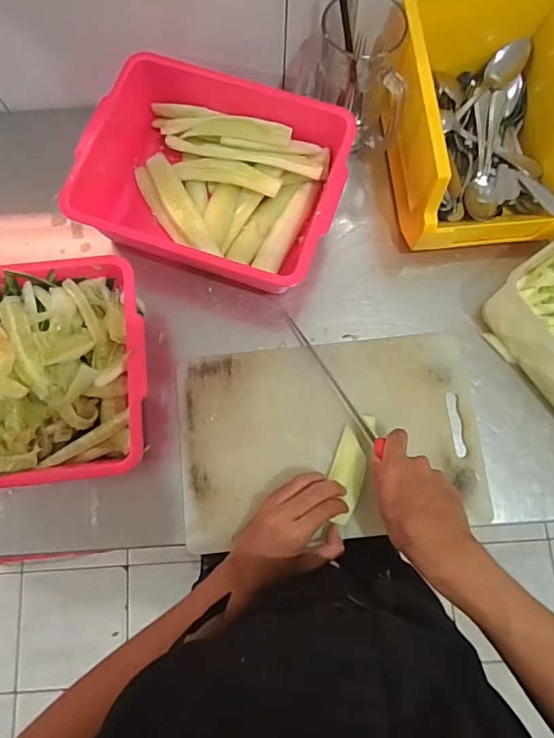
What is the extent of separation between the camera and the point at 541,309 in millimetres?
570

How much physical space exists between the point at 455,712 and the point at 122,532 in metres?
0.404

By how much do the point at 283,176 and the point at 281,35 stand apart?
172 mm

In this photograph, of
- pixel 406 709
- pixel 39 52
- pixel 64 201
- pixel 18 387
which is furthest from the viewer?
pixel 39 52

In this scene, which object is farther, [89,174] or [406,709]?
[89,174]

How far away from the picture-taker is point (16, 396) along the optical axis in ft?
1.530

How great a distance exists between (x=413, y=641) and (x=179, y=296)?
45.0cm

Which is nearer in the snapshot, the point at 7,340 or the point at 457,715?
the point at 457,715

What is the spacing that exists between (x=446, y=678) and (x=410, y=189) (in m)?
0.529

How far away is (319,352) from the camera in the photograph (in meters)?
0.580

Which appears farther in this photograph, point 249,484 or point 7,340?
point 249,484

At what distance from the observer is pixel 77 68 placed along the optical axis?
2.063 feet

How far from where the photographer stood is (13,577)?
135.5cm

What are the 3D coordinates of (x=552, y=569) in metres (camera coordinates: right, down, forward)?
(0.791, 0.575, 1.393)

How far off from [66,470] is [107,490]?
0.328 feet

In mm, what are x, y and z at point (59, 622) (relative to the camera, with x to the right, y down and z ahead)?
(-643, 745, 1389)

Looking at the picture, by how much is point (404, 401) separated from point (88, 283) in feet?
1.304

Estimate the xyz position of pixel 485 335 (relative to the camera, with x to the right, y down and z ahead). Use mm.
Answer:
(262, -43, 599)

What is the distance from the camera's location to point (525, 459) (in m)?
0.577

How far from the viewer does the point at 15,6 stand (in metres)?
0.551

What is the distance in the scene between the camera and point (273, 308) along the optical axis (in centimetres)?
61.0

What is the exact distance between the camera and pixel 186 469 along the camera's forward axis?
1.813 ft

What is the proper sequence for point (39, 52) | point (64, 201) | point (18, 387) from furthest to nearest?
1. point (39, 52)
2. point (64, 201)
3. point (18, 387)
